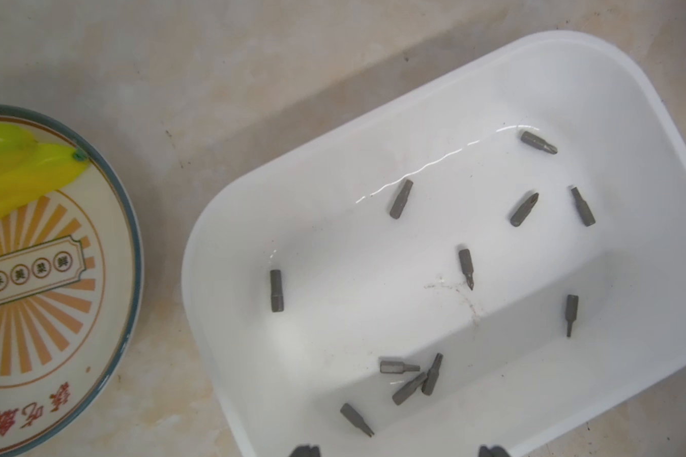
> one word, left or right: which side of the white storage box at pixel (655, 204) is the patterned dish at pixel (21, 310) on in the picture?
left
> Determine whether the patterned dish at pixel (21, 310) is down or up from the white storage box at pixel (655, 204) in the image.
down
